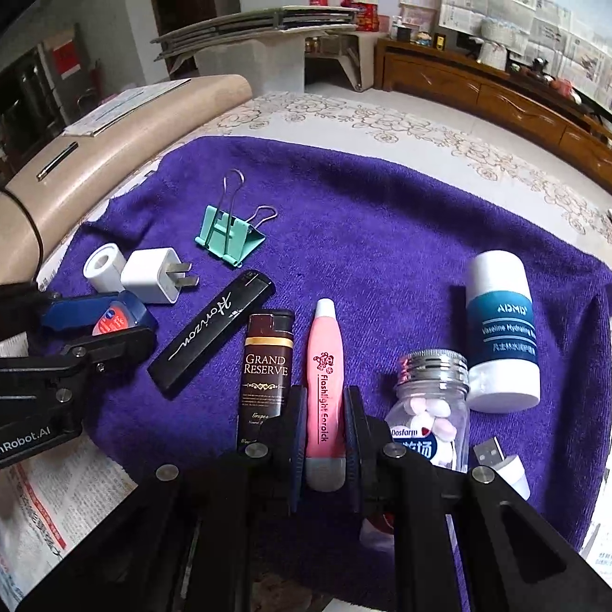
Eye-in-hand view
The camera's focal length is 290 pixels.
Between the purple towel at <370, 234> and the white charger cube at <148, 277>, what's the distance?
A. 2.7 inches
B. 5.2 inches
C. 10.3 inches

B

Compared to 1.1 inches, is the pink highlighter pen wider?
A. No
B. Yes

A

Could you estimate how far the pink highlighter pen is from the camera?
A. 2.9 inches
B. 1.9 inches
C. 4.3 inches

C

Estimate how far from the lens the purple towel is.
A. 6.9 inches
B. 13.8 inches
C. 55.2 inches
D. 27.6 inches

A

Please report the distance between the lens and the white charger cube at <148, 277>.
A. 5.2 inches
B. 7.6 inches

A

